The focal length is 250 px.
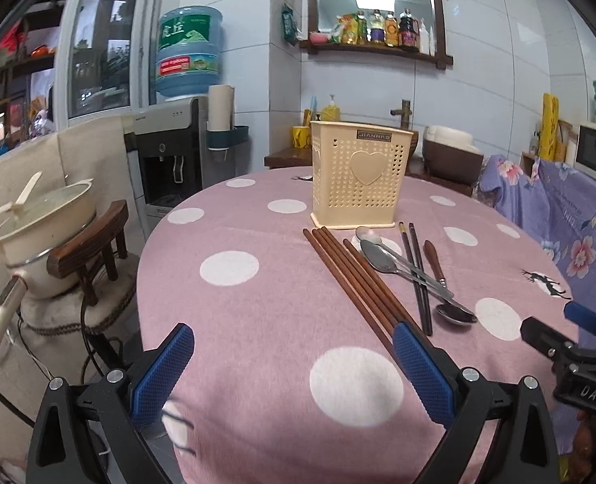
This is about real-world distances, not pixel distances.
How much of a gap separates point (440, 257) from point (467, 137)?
2.039ft

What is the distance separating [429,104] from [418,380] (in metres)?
1.339

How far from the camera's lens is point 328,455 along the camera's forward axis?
0.351 ft

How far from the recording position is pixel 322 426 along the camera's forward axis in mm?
126

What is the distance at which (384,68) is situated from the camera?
972mm

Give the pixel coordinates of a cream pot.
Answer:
(46, 232)

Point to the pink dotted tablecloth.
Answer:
[252,305]

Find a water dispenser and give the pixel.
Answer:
(171,152)

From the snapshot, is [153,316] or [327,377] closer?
[327,377]

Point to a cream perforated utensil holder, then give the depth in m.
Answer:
[358,175], 0.330 m

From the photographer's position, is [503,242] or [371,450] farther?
[503,242]

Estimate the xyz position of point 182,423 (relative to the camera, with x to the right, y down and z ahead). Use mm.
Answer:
(-77, 120, 119)

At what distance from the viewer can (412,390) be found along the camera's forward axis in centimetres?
14.4

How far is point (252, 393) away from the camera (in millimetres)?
147

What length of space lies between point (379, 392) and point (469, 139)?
0.851 meters

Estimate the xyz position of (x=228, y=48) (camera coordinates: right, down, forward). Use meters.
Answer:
(-0.284, -0.818, 0.778)

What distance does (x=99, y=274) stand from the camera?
0.408m

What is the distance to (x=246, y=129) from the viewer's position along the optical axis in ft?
2.868

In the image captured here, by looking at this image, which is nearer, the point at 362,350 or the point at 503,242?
the point at 362,350

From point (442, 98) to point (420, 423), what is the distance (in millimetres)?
1358

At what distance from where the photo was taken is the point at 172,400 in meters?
0.134
